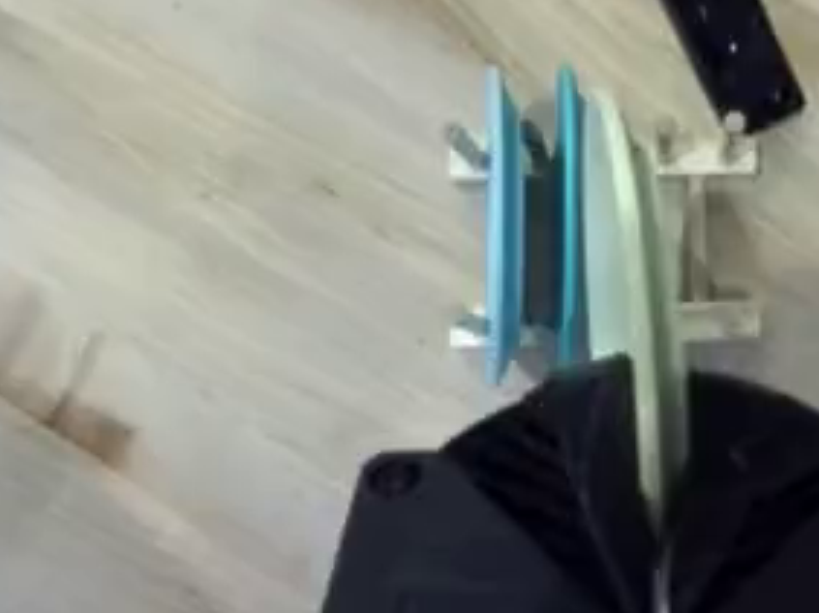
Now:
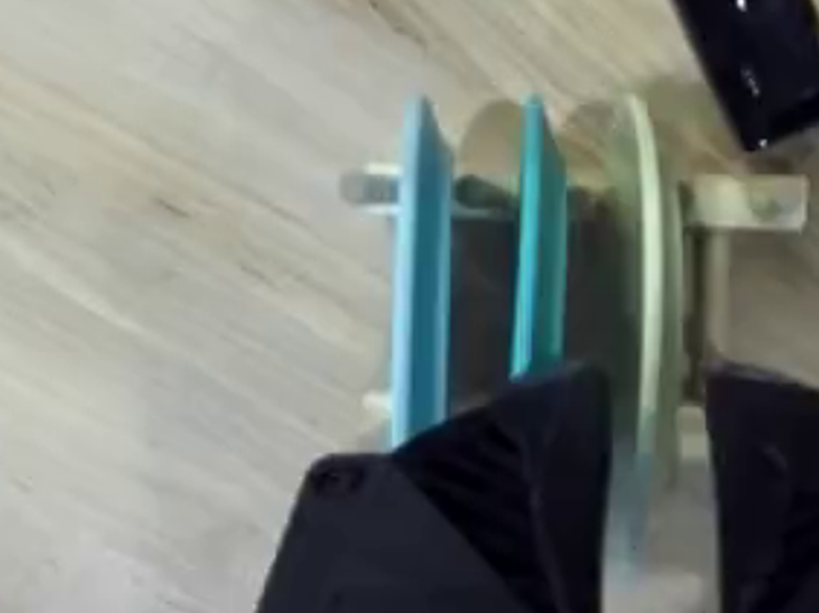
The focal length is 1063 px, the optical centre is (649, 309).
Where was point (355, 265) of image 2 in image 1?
[454, 225]
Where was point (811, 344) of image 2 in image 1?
[784, 278]
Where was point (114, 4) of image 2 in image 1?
[290, 48]
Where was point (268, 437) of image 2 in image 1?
[388, 353]
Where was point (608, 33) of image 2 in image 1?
[634, 63]
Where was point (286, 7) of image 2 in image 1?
[410, 49]
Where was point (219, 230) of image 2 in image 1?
[358, 204]
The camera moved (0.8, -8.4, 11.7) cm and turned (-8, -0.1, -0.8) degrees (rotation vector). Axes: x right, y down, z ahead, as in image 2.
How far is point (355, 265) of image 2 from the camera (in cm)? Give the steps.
Same point in image 1: (454, 225)
Lens distortion: small
With the camera's turn undone = (454, 225) rotated by (8, 0.1, 0.8) degrees = (454, 70)
Shift in y = 70 - 265 = -195 px
Pixels from centre = 70 - 309 = -239 px
Depth = (focal length · move down - pixels from centre · move ahead) / shift = (1063 · (-8.4) - (-239) · 11.7) / (-195) = (-8929.2 - (-2796.3)) / (-195) = -6132.9 / (-195) = 31.5 cm
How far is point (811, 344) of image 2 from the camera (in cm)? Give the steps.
Same point in image 1: (784, 278)
Lens distortion: small
With the camera's turn undone = (784, 278) rotated by (8, 0.1, 0.8) degrees = (789, 130)
Shift in y = 130 - 344 = -214 px
Pixels from centre = 130 - 309 = -179 px
Depth = (focal length · move down - pixels from centre · move ahead) / shift = (1063 · (-8.4) - (-179) · 11.7) / (-214) = (-8929.2 - (-2094.3)) / (-214) = -6834.9 / (-214) = 31.9 cm
